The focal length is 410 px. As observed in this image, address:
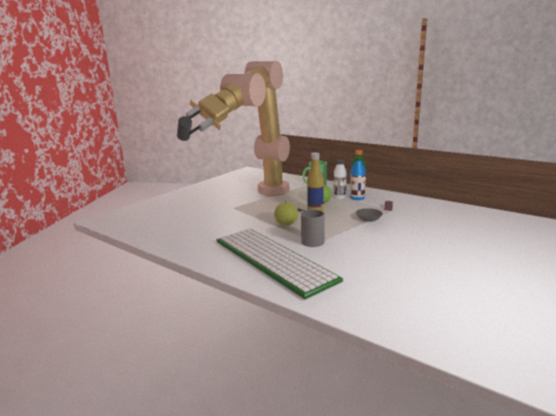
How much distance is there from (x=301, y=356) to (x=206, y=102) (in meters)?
1.20

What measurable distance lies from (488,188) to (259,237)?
0.99 metres

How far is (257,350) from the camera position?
190.9 cm

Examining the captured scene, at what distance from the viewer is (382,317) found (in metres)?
0.92

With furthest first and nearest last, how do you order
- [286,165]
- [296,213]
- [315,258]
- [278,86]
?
[286,165], [278,86], [296,213], [315,258]

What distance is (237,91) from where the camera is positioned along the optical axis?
4.331ft

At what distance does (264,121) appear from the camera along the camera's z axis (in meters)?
1.65

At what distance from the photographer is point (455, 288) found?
3.349 feet

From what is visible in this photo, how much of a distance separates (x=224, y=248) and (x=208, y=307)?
107.3cm

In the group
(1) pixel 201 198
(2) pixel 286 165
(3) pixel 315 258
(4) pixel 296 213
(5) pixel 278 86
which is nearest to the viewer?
(3) pixel 315 258

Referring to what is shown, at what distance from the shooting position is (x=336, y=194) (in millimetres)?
1679

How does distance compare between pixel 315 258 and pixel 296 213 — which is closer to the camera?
pixel 315 258

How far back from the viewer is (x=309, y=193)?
4.834 feet

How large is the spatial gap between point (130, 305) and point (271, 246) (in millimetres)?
1380

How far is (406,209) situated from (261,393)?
0.93 meters

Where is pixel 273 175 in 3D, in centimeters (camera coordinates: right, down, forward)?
(-2.0, -13.8, 173.9)

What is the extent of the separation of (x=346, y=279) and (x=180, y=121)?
25.72 inches

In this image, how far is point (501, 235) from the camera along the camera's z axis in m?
1.30

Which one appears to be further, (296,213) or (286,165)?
(286,165)

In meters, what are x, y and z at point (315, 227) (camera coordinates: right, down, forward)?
(0.115, 0.060, 1.245)

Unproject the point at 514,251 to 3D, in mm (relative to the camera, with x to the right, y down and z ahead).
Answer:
(694, 127, 1195)

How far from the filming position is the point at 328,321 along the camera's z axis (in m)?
0.91

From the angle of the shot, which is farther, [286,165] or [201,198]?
[286,165]
